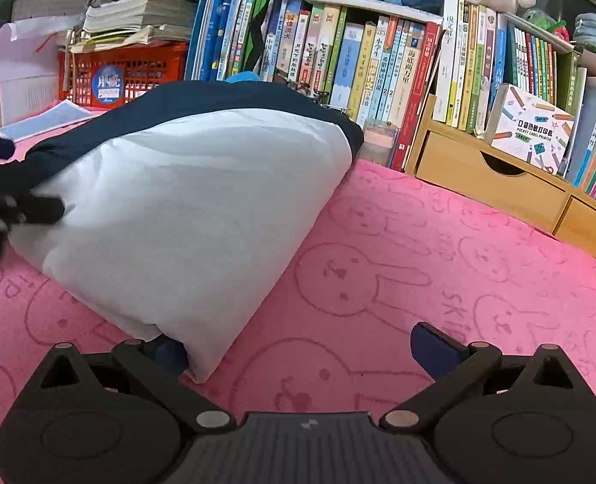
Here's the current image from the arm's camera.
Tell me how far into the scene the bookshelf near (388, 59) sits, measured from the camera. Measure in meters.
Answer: 0.391 meters
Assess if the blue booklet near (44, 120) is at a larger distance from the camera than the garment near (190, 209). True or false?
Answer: True
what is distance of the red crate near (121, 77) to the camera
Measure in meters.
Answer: 0.461 meters
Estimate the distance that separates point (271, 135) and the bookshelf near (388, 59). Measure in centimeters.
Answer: 28.6 centimeters
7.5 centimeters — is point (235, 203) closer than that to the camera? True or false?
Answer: False
